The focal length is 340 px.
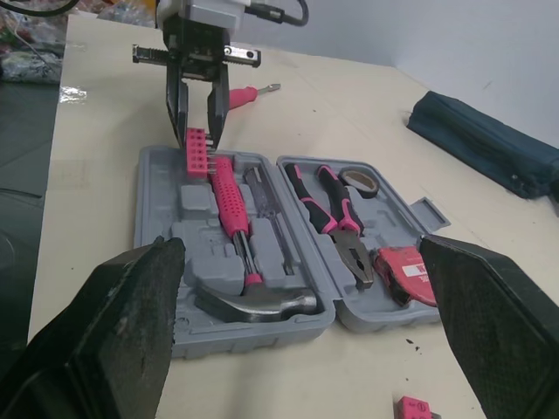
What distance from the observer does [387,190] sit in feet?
1.16

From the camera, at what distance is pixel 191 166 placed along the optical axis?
10.82 inches

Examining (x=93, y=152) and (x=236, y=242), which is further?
(x=93, y=152)

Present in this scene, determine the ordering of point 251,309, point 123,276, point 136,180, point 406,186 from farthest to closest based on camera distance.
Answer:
point 406,186, point 136,180, point 251,309, point 123,276

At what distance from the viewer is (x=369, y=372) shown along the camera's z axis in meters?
0.21

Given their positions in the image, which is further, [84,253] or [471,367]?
[84,253]

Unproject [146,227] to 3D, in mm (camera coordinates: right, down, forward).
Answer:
(-88, 11, 227)

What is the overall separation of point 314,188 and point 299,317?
158 mm

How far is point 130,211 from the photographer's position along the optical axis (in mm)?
258

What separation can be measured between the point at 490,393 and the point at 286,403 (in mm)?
139

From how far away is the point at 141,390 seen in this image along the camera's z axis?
0.214 feet

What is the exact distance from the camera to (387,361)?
0.709ft

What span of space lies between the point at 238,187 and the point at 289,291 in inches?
4.52

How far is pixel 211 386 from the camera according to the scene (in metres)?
0.18

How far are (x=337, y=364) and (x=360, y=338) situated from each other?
27 mm

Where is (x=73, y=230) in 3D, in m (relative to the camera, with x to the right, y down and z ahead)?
(-0.139, 0.013, 0.231)

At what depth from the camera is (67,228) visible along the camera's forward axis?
231 millimetres

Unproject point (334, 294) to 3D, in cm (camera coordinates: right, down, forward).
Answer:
(3.5, 5.3, 22.0)

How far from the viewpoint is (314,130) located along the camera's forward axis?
1.527 feet

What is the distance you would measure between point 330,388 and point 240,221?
0.12 m

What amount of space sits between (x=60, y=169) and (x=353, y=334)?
0.26 metres

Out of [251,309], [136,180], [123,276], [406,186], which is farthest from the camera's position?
[406,186]

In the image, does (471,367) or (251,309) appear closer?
(471,367)
